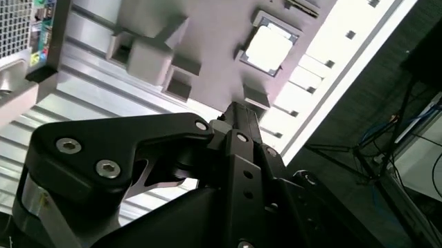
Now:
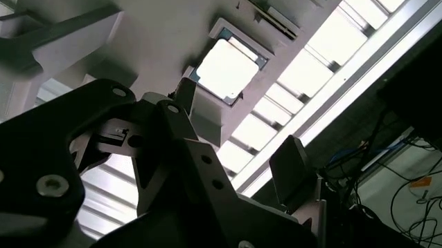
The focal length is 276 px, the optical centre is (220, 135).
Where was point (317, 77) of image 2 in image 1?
[339, 45]
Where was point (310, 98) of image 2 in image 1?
[334, 63]
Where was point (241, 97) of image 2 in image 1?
[281, 69]
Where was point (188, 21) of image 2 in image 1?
[236, 17]
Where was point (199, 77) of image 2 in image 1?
[247, 57]
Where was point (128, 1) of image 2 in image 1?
[192, 9]
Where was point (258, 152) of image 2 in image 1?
[297, 113]
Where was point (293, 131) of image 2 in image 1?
[324, 92]
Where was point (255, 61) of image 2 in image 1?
[289, 38]
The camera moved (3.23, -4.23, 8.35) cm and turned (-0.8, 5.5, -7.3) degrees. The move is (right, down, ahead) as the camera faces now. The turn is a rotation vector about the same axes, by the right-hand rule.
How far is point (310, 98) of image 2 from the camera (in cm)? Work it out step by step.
Match in image 1: (334, 63)
Lens distortion: small
Corrected for the turn = (334, 63) rotated by (0.8, -5.5, 7.3) degrees = (313, 74)
Disparity in y = 74 - 98 = -24 px
Pixels from centre = 74 - 135 = -61 px
Depth = (focal length * move down - pixels from centre * move ahead) / disparity = (276 * (-4.23) - (-61) * 8.35) / (-24) = (-1167.48 - (-509.35)) / (-24) = -658.13 / (-24) = 27.4 cm
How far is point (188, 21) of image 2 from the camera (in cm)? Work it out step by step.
Match in image 1: (236, 17)
Lens distortion: small
Corrected for the turn = (236, 17) rotated by (0.8, -5.5, 7.3) degrees = (225, 14)
Disparity in x = 225 - 188 = 37 px
Pixels from centre = 225 - 220 = 5 px
Depth = (focal length * move right - pixels from centre * move ahead) / disparity = (276 * 3.23 - 5 * 8.35) / 37 = (891.48 - 41.75) / 37 = 849.73 / 37 = 23.0 cm
